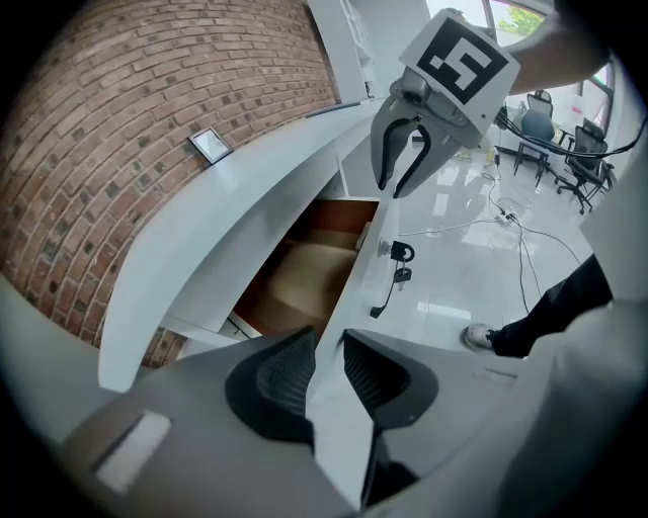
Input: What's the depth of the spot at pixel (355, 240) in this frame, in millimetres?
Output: The spot at pixel (355, 240) sits about 345 millimetres away.
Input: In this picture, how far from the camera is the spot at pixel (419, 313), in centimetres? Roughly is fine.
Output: It's about 61 centimetres away.
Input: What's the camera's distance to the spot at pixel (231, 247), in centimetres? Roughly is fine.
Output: About 12 centimetres.
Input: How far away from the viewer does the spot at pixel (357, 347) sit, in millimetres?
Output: The camera is 82 millimetres from the spot at pixel (357, 347).
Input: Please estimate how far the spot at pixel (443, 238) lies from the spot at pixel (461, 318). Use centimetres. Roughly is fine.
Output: Best guess: 48 centimetres.
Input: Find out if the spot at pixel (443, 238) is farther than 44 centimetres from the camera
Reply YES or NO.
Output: YES
